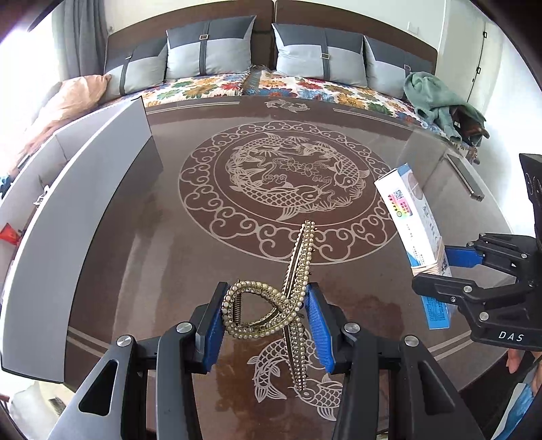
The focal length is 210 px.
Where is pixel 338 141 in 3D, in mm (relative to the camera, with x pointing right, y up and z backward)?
(145, 186, -365)

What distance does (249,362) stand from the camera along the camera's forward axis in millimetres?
158

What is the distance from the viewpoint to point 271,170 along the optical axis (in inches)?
11.82

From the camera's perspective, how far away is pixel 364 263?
8.52 inches

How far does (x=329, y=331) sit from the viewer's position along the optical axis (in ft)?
0.247

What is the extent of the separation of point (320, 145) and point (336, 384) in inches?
14.37

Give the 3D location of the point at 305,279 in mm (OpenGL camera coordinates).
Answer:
(21, -24, -109)

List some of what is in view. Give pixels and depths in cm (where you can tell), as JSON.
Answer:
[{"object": "tabletop", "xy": [141, 244], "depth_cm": 22.3}, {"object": "pearl hair clip", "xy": [271, 311]}, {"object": "grey container", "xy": [68, 216]}]

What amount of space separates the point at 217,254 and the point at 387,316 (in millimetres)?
195

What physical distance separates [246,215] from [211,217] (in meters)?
0.043

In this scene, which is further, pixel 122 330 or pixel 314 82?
pixel 314 82

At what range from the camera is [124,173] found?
0.295 metres

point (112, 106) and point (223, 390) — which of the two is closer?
point (223, 390)

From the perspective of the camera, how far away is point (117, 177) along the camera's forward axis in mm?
278

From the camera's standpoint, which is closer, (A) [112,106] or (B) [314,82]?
(A) [112,106]

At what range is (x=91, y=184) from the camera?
21.3cm

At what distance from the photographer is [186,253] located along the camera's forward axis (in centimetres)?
21.8

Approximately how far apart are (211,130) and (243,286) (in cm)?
37.2
